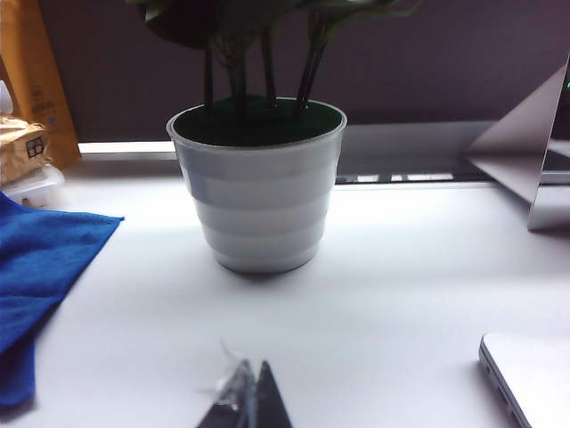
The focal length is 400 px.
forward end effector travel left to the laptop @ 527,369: 11.3 centimeters
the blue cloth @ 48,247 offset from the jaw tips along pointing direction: 29.3 centimeters
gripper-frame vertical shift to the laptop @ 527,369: down: 13.0 centimeters
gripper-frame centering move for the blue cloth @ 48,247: left: 25.2 centimeters and down: 15.9 centimeters
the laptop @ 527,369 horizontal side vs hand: right
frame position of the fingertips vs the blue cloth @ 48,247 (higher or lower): lower
